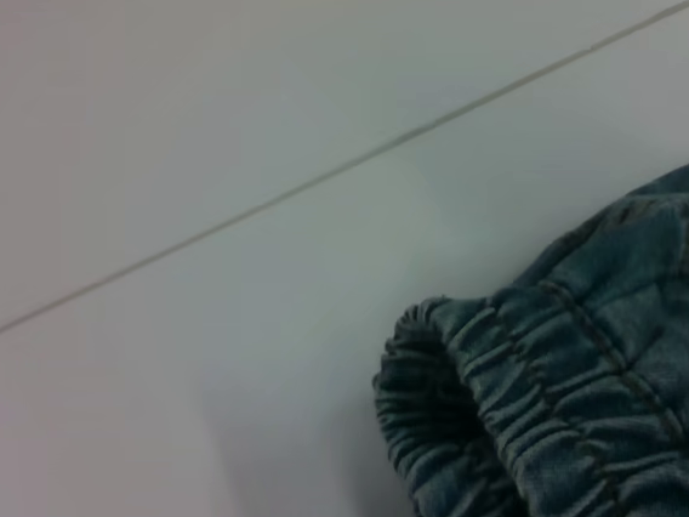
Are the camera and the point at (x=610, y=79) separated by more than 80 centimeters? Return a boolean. False
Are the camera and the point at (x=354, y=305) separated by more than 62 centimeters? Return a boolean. False
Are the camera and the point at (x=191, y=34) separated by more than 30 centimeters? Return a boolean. True
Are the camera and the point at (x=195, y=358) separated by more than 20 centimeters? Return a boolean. True
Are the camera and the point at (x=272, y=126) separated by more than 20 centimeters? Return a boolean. True
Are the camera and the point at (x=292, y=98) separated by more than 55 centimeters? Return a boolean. False
